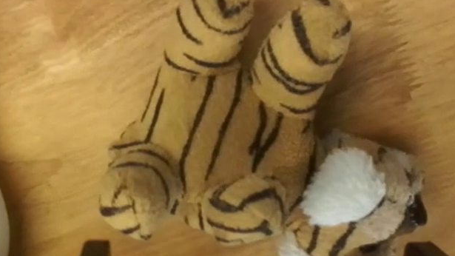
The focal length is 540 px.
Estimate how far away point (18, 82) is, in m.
0.271
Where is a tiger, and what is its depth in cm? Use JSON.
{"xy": [214, 152], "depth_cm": 20.8}
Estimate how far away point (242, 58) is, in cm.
24.1
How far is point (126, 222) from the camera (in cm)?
18.9
